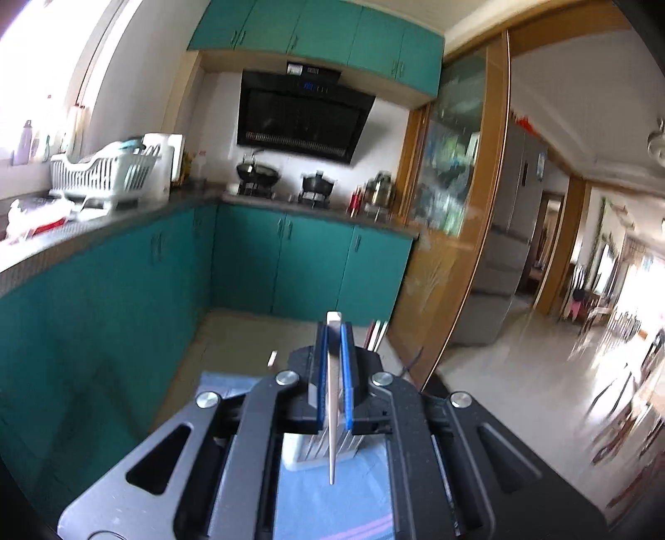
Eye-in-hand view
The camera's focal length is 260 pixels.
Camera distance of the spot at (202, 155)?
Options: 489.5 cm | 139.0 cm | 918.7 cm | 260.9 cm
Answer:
139.0 cm
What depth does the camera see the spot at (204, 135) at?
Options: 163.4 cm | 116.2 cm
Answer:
163.4 cm
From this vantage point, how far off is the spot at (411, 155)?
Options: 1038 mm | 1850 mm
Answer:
1850 mm
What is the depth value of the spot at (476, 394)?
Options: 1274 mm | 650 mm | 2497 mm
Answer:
1274 mm
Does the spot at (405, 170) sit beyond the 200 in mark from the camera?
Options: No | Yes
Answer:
No
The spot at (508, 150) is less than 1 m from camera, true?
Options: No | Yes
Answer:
No
